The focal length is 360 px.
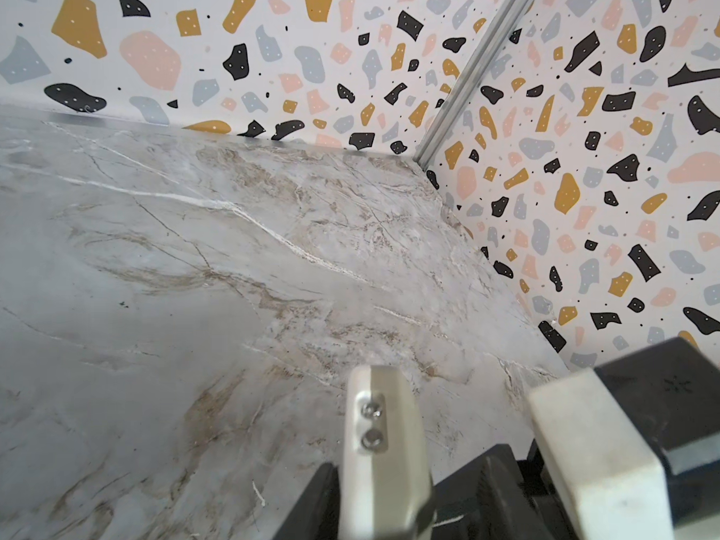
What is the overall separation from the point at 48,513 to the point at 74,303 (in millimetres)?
138

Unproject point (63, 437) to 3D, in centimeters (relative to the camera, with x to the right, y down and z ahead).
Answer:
(-18.8, 10.1, 25.7)

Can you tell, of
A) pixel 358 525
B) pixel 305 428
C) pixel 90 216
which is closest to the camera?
pixel 358 525

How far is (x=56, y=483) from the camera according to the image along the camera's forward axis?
0.242 meters

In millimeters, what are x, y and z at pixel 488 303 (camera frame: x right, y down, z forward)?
(207, 50, 551)

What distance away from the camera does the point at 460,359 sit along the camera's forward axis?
0.447 metres

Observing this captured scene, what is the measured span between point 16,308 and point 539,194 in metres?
0.672

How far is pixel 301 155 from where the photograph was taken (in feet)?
1.873

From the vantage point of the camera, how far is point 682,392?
0.245 feet

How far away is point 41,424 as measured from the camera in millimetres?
257

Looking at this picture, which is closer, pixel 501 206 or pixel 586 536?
pixel 586 536

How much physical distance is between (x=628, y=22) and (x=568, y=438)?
658 mm

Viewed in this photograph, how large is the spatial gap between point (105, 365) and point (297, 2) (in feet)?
1.411

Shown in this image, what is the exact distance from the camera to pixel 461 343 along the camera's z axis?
1.530 ft

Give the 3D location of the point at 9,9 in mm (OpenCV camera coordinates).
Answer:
(-309, -219, 376)

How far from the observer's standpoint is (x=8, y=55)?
0.399 meters

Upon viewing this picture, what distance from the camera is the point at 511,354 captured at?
1.631ft

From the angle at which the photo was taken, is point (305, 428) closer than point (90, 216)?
Yes

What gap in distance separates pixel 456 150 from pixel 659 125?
0.352 metres

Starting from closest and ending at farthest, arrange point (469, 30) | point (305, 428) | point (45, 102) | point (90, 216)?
point (305, 428) < point (90, 216) < point (45, 102) < point (469, 30)

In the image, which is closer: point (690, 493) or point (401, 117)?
point (690, 493)

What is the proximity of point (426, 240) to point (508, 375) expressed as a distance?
9.14 inches

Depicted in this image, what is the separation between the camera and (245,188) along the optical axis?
47.2 cm
